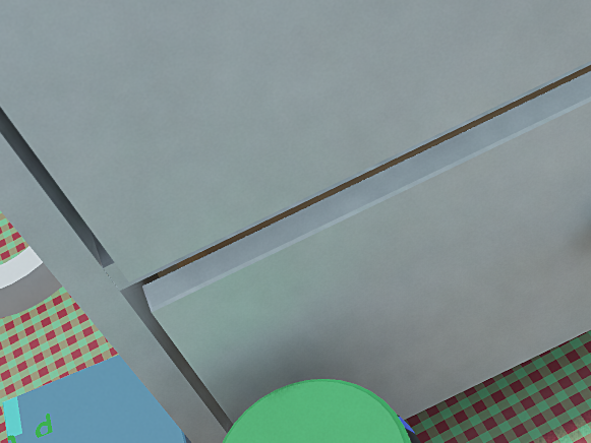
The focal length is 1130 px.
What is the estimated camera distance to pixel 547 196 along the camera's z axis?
413 mm

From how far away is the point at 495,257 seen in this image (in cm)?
43.0

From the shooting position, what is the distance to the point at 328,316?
41.9 centimetres

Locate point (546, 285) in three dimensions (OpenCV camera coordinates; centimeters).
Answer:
(10.2, 2.6, 45.7)

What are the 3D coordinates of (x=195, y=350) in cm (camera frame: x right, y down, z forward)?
(-3.6, 4.6, 40.6)

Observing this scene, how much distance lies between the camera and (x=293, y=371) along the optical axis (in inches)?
17.24

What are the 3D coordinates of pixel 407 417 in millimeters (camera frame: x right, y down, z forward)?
(49, 86, 496)

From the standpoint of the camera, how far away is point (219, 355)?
1.354 ft

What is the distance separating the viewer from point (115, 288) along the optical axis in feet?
1.260

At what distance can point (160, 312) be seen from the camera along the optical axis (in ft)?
1.257

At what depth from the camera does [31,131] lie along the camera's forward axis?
1.009 ft

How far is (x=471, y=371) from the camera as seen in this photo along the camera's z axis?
487 mm
